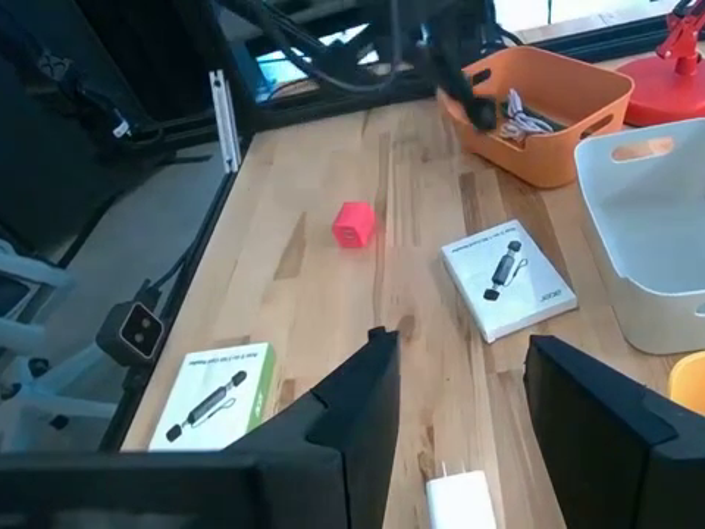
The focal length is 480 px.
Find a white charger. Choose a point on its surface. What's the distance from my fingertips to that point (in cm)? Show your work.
Where the fingertips would meet: at (468, 346), depth ≈ 10.9 cm
White charger: at (458, 492), depth ≈ 29.0 cm
Ahead = object depth − fingertip depth = 29.0 − 10.9 = 18.1 cm
Right of the fingertips ≈ 1.2 cm
Down from the fingertips ≈ 12.1 cm
Straight-line distance = √(ahead² + right² + down²) = √(18.1² + 1.2² + 12.1²) = 21.8 cm
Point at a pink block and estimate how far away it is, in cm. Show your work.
Location: (353, 225)
Opposite edges: (344, 245), (365, 203)
Size in the image = √((365 − 344)² + (245 − 203)²) = 47 px
Physical size ≈ 5.0 cm
Distance from the camera = focal length × physical size ÷ size in the image = 480 × 5.0 ÷ 47 = 51.1 cm
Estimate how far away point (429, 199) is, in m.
0.548
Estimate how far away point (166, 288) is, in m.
0.521
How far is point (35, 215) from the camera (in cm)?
208.8
